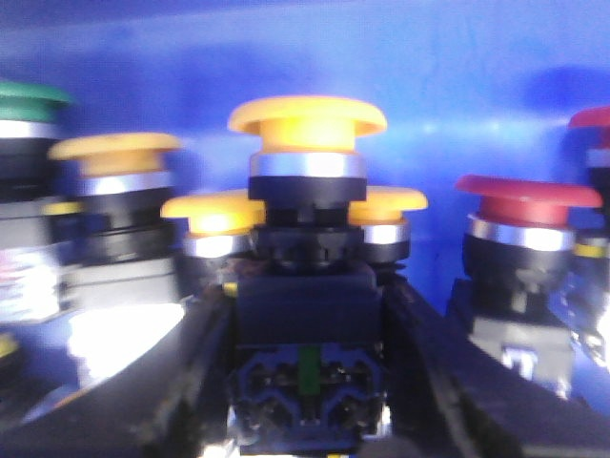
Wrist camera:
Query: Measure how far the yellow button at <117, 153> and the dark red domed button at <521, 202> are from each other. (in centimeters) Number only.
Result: 12.0
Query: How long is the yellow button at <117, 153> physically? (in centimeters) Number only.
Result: 3.9
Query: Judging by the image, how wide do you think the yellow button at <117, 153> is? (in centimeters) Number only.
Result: 1.2
